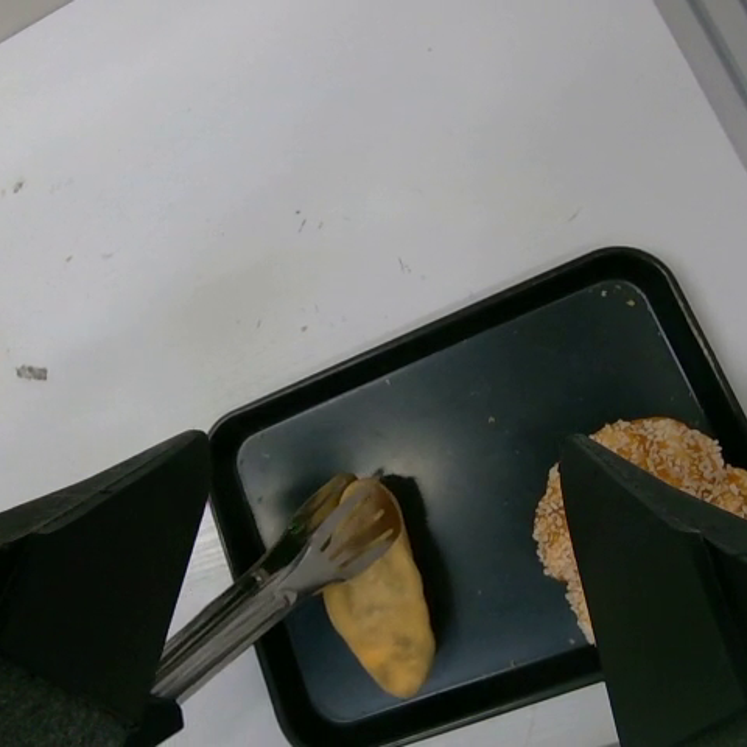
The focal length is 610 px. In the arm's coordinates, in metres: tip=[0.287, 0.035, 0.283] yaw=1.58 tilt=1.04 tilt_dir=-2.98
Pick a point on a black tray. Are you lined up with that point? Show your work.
Black tray: at (459, 408)
Spot straight below the gripper: (502, 457)
Gap right in the image ≈ -0.028 m
Gap up in the image ≈ 0.032 m
Image right, in the arm's axes = (cos(yaw), sin(yaw)) = (cos(1.58), sin(1.58)) = (-0.009, 1.000)
Image up, in the arm's axes = (-sin(yaw), cos(yaw)) = (-1.000, -0.009)
Move = gap right × image right + gap up × image up = -0.028 × (-0.009, 1.000) + 0.032 × (-1.000, -0.009) = (-0.032, -0.028) m
New position = tip + move = (0.287, 0.035) + (-0.032, -0.028) = (0.255, 0.007) m
Length of the move = √((-0.032)² + (-0.028)²) = 0.043 m
Lined up (within 0.02 m)? 0.043 ≥ 0.02, so no
